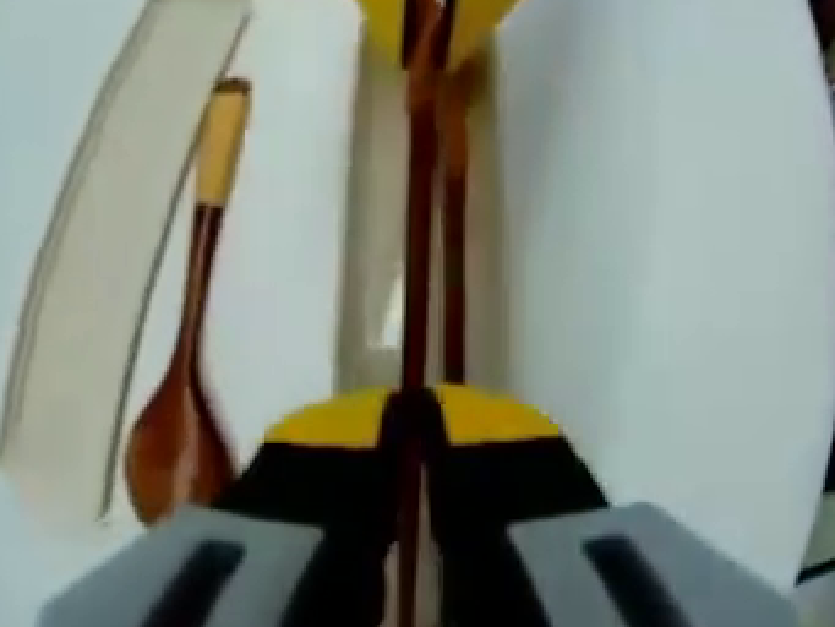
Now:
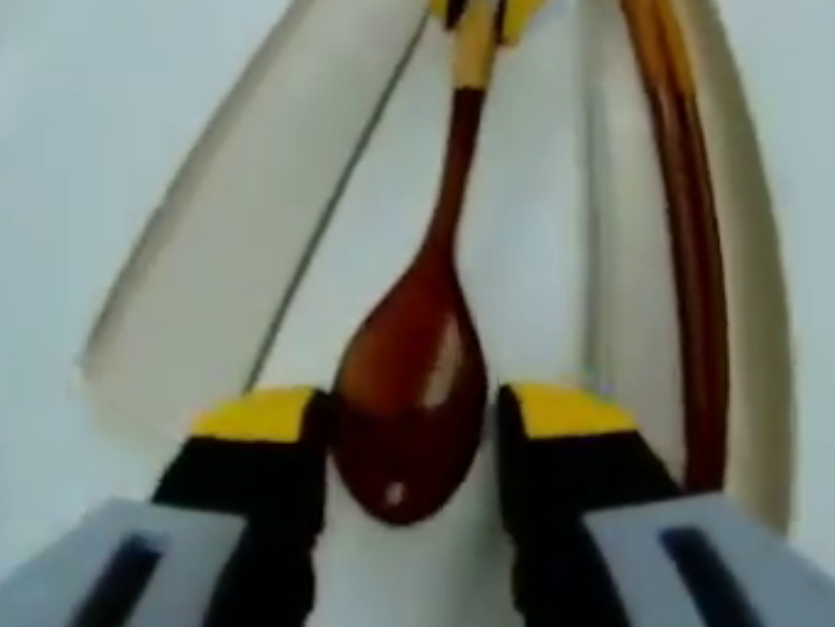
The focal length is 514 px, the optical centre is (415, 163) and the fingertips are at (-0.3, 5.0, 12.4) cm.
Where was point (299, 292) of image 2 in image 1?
[132, 382]
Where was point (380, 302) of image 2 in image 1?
[149, 402]
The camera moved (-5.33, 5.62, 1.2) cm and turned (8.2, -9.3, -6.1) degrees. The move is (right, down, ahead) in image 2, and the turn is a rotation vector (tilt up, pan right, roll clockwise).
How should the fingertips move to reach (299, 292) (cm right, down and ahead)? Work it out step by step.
Same point in image 1: (132, 382)
Lens distortion: too large to triangulate
Depth: about 14.1 cm
Right of the camera: about -3.3 cm
Down from the camera: about 3.7 cm
Offset = (right, down, depth) - fingertips = (-3.3, 3.7, 14.1) - (-0.3, 5.0, 12.4) = (-3.0, -1.3, 1.7) cm
If I closed now, would that point be between the fingertips? no
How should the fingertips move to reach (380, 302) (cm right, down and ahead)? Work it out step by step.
Same point in image 1: (149, 402)
Lens distortion: too large to triangulate
Depth: about 13.0 cm
Right of the camera = (x - centre x) * depth / focal length = (380 - 415) * 13.0 / 514 = -0.9 cm
Down from the camera = (y - centre y) * depth / focal length = (302 - 163) * 13.0 / 514 = 3.5 cm
Offset = (right, down, depth) - fingertips = (-0.9, 3.5, 13.0) - (-0.3, 5.0, 12.4) = (-0.6, -1.5, 0.6) cm
If I closed now, would that point be between the fingertips? maybe
